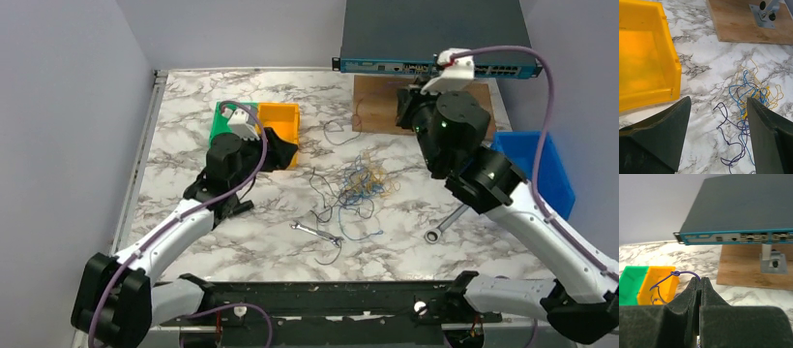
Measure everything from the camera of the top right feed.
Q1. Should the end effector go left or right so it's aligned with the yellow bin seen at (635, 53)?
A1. Left.

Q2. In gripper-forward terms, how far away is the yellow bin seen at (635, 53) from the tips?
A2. Approximately 15.7 cm.

